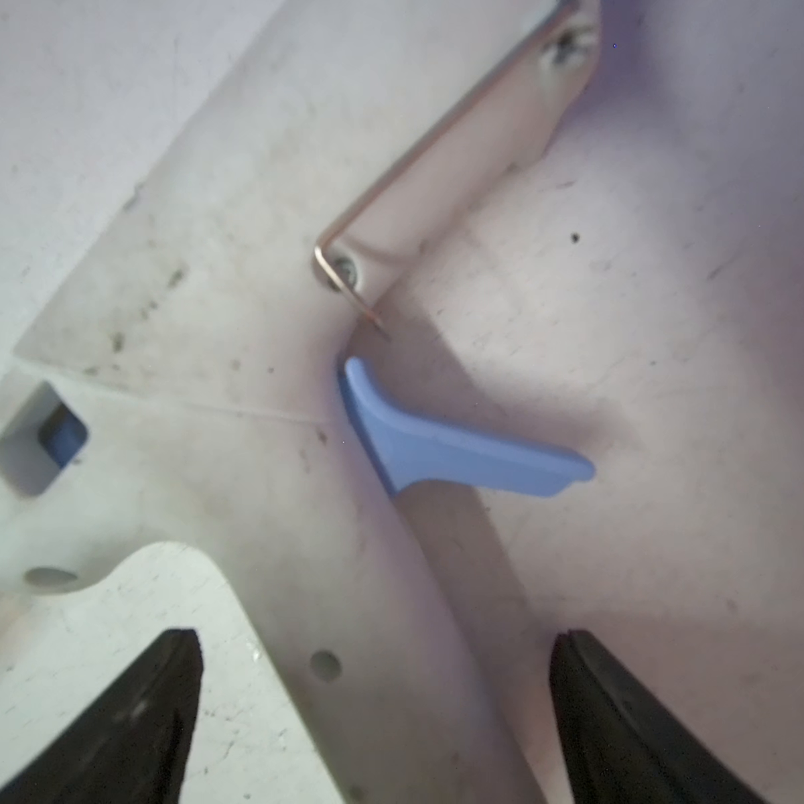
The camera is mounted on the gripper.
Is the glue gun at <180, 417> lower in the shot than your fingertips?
no
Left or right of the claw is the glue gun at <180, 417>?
left
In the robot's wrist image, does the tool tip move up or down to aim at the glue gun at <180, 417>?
up
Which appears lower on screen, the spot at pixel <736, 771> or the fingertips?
the spot at pixel <736, 771>
